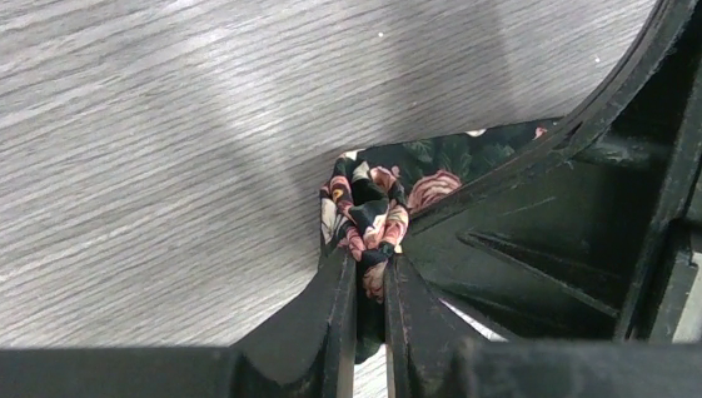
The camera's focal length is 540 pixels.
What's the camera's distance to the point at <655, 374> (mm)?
32 millimetres from the camera.
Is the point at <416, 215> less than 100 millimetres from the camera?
No.
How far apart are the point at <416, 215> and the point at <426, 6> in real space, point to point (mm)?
Approximately 72 millimetres.
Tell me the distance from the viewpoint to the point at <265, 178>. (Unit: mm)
That's 171 millimetres.
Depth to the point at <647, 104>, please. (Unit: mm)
Looks like 113 millimetres.
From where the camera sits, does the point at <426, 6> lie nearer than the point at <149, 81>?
No.
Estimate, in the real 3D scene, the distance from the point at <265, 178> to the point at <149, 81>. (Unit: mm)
They're about 43 millimetres apart.
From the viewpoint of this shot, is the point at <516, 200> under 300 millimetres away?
Yes.
